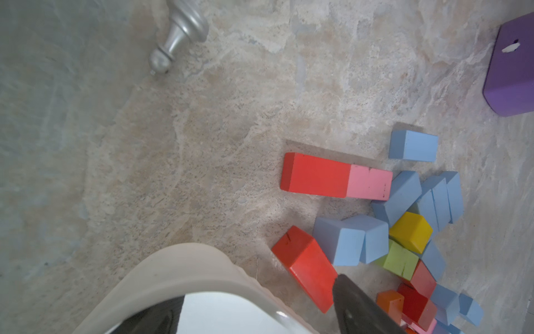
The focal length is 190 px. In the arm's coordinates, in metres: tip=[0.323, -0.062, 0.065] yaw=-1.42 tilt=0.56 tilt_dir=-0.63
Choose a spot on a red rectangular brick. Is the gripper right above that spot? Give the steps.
Red rectangular brick: pixel (306, 271)
Where the gripper would land: (232, 241)
Offset right in the image ≈ 0.047 m
Offset up in the image ≈ -0.019 m
Image right, in the arm's axes = (cos(yaw), sin(yaw)) = (cos(-1.42), sin(-1.42)) = (0.150, -0.989)
Image up, in the arm's axes = (-sin(yaw), cos(yaw)) = (0.989, 0.150)
Move = offset right × image right + offset up × image up = 0.047 × (0.150, -0.989) + (-0.019) × (0.989, 0.150) = (-0.012, -0.049) m
Target = tip + move = (0.323, -0.062) + (-0.012, -0.049) = (0.311, -0.111) m
Distance to move = √((-0.012)² + (-0.049)²) = 0.050 m
Lined up (within 0.02 m)? 0.050 ≥ 0.02, so no
